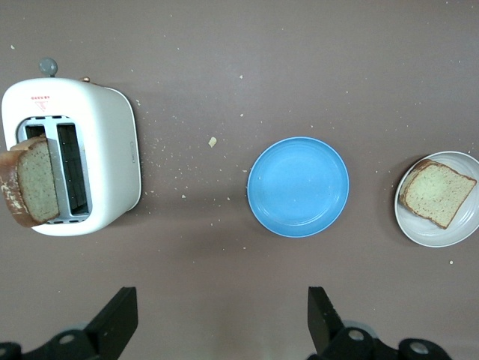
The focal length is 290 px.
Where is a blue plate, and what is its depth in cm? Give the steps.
Location: (298, 181)
Edge pixels: (248, 187), (348, 187)
Size in pixels = 348 - 248 = 100 px
Physical size: about 19.8 cm
Distance = focal length * physical size / size in pixels = 290 * 19.8 / 100 = 57.4 cm
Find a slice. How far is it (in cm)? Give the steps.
Location: (27, 181)
Edge pixels: (20, 142), (34, 225)
Size in pixels = sqrt((34 - 20)^2 + (225 - 142)^2) = 84 px
Physical size: about 10.4 cm
Distance = focal length * physical size / size in pixels = 290 * 10.4 / 84 = 35.9 cm
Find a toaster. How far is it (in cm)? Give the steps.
Location: (85, 119)
Edge pixels: (48, 61), (101, 228)
Size in pixels = sqrt((101 - 48)^2 + (228 - 61)^2) = 175 px
Physical size: about 24.0 cm
Distance = focal length * physical size / size in pixels = 290 * 24.0 / 175 = 39.8 cm
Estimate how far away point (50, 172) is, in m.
0.398
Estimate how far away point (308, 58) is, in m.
0.541
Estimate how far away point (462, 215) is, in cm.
60.0
